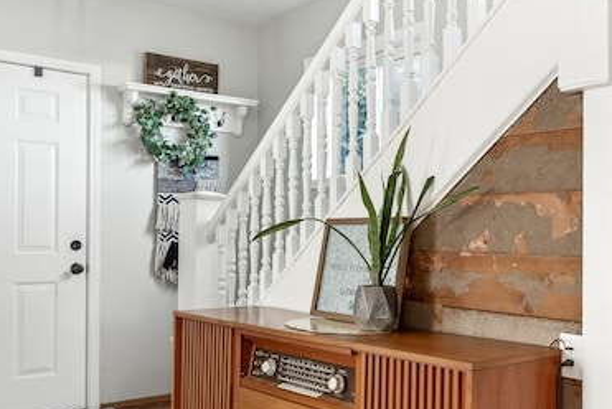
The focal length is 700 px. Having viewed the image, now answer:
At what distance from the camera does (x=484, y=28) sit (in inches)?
85.2

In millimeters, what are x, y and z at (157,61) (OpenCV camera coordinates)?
(-934, -907, 4648)

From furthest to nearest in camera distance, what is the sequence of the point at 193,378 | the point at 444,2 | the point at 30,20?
the point at 30,20 → the point at 444,2 → the point at 193,378

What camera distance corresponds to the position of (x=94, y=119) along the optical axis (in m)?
4.47

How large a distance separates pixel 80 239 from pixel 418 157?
106 inches

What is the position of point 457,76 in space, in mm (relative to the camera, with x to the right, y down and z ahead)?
(497, -418, 2252)

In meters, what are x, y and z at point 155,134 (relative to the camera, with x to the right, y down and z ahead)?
(-0.93, -0.43, 4.52)

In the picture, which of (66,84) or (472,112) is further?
(66,84)

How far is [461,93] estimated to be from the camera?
2241mm

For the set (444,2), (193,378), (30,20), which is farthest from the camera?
(30,20)

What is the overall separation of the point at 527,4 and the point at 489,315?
0.95m

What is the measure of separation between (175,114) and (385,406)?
10.2ft

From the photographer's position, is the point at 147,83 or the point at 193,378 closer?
the point at 193,378

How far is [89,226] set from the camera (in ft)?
14.5

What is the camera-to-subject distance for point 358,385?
2.01m

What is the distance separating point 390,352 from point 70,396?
303 centimetres

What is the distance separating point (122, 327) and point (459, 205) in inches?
114

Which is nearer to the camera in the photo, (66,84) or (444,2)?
(444,2)

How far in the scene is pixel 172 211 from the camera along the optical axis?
15.3 ft

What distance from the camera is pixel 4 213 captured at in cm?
418

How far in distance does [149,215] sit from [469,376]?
3.31m

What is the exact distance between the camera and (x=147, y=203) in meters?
4.63

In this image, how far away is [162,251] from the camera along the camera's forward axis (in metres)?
4.61
